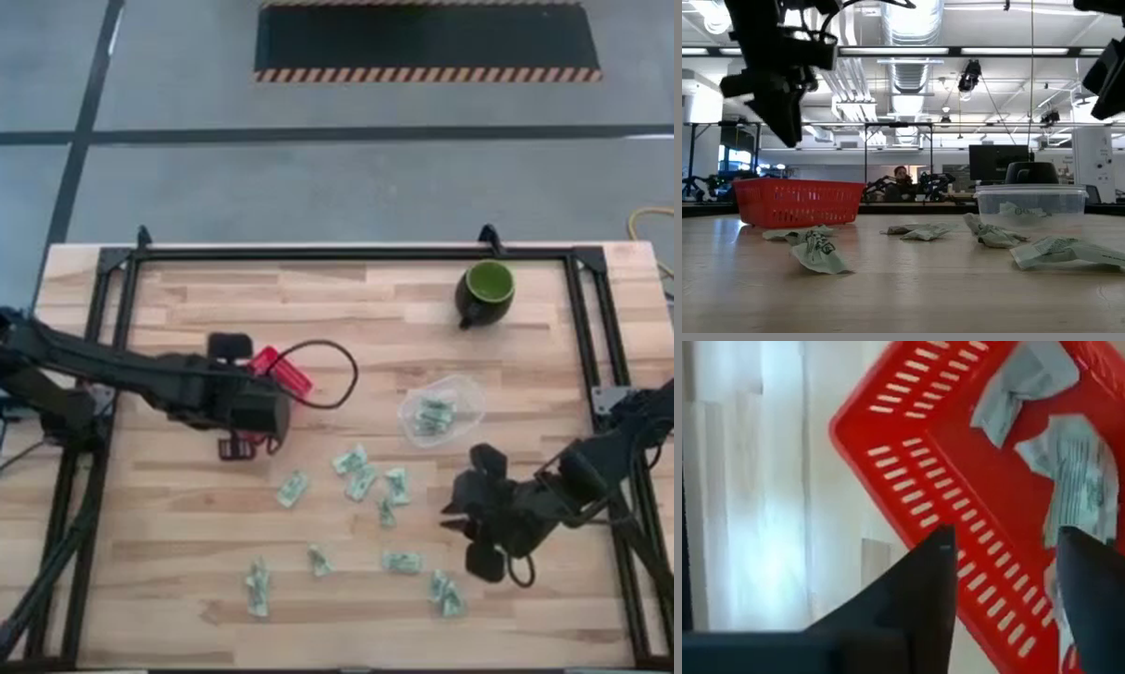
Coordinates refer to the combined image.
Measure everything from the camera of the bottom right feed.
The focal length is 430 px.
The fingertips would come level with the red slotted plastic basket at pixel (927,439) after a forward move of 127 mm.
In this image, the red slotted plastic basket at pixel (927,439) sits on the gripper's left.
